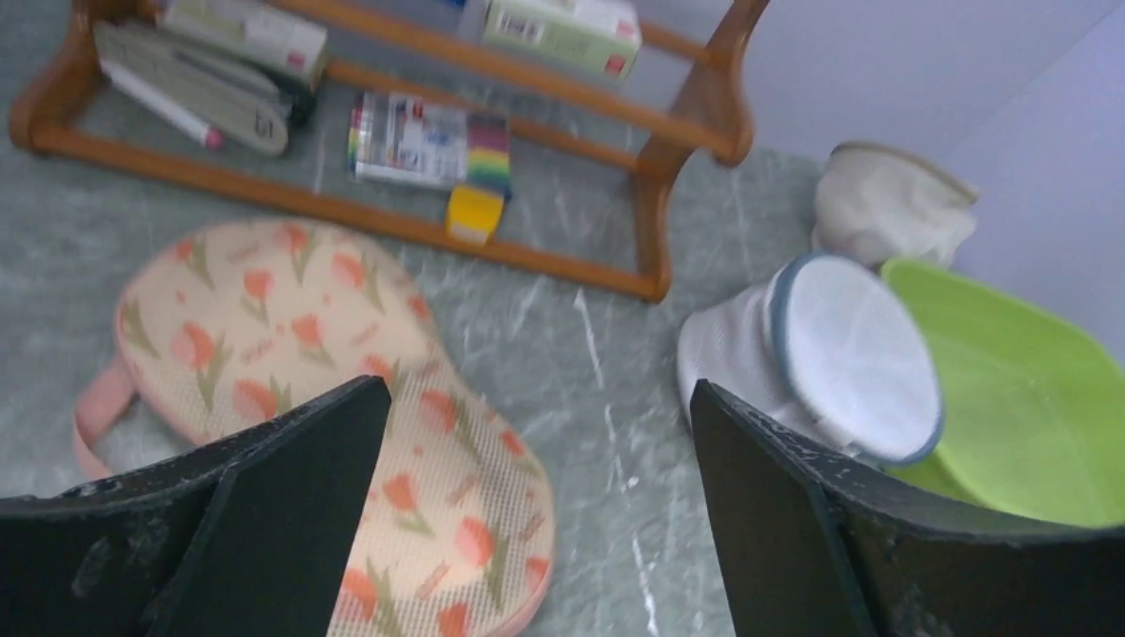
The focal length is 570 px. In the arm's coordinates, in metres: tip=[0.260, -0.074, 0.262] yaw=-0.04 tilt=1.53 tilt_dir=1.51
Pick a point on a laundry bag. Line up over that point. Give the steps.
Laundry bag: pixel (275, 308)
Where the gripper would land: (414, 571)
Gap right in the image ≈ -0.111 m
Gap up in the image ≈ 0.145 m
Image right, in the arm's axes = (cos(yaw), sin(yaw)) = (cos(-0.04), sin(-0.04)) = (0.999, -0.040)
Image up, in the arm's axes = (-sin(yaw), cos(yaw)) = (0.040, 0.999)
Move = gap right · image right + gap up · image up = -0.111 · (0.999, -0.040) + 0.145 · (0.040, 0.999) = (-0.105, 0.149) m
New position = tip + move = (0.260, -0.074) + (-0.105, 0.149) = (0.155, 0.075) m
Length of the move = √((-0.105)² + 0.149²) = 0.182 m
Lined up to begin with (within 0.02 m)? 0.182 ≥ 0.02, so no
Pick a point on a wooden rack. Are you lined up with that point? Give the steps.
Wooden rack: pixel (709, 122)
Where the gripper would land: (414, 571)
Gap right in the image ≈ 0.170 m
Gap up in the image ≈ 0.338 m
Image right, in the arm's axes = (cos(yaw), sin(yaw)) = (cos(-0.04), sin(-0.04)) = (0.999, -0.040)
Image up, in the arm's axes = (-sin(yaw), cos(yaw)) = (0.040, 0.999)
Move = gap right · image right + gap up · image up = 0.170 · (0.999, -0.040) + 0.338 · (0.040, 0.999) = (0.183, 0.331) m
New position = tip + move = (0.260, -0.074) + (0.183, 0.331) = (0.443, 0.257) m
Length of the move = √(0.183² + 0.331²) = 0.378 m
Lined up (within 0.02 m)? 0.378 ≥ 0.02, so no
